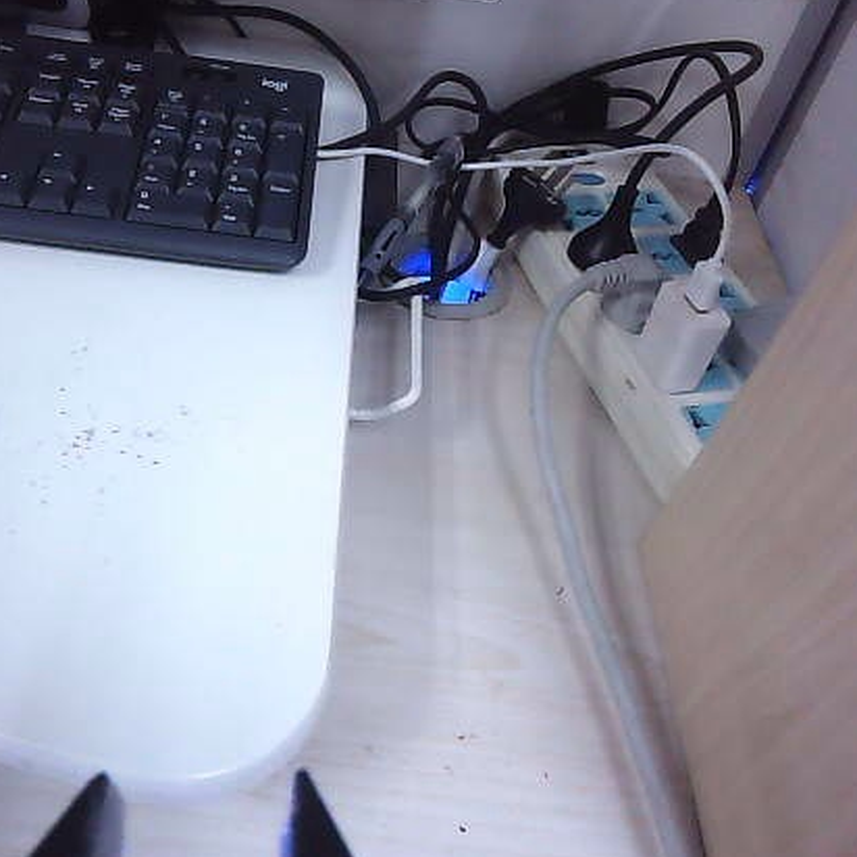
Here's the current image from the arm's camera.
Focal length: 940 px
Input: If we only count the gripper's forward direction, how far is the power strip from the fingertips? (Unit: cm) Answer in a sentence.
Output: The gripper's remaining advance to be level with the power strip is 31 cm.
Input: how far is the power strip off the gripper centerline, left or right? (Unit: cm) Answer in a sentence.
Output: With respect to the gripper tips, the lateral displacement of the power strip is 17 cm right.
